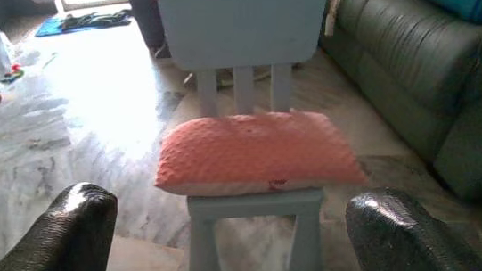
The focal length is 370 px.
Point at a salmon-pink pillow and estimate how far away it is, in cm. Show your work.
Position in the image: (277, 151)
Edges: (159, 160), (349, 146)
Size in pixels = sqrt((349 - 159)^2 + (160 - 146)^2) = 191 px
True size: about 40.5 cm
Depth = focal length * true size / size in pixels = 370 * 40.5 / 191 = 78.5 cm
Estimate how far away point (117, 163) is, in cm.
135.7
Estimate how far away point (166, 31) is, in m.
0.804
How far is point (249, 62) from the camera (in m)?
0.847
